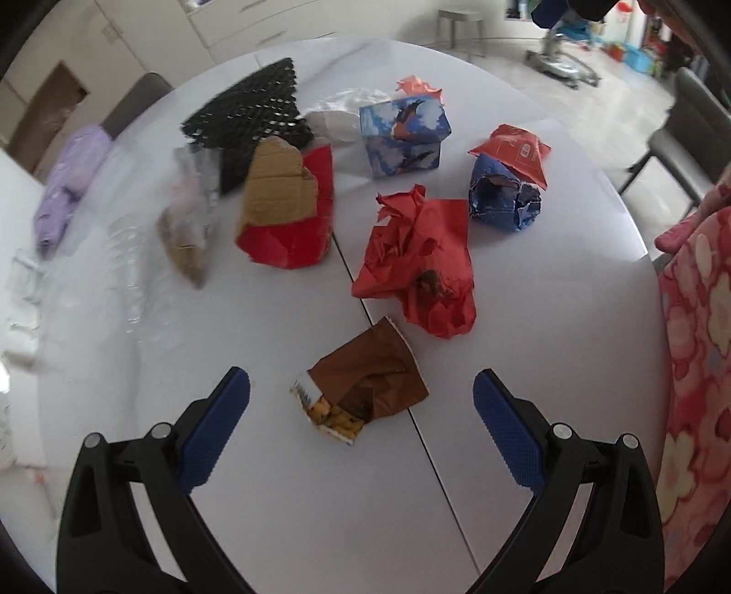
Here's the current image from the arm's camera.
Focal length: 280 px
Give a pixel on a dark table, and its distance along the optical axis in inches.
I can't find the dark table in this picture.
Locate a crumpled blue wrapper and estimate the distance from the camera (inches).
(x=502, y=196), 5.8 inches
Where in the image do you see an orange-red packet, and how far from the camera (in inches)?
(x=516, y=151), 5.8 inches
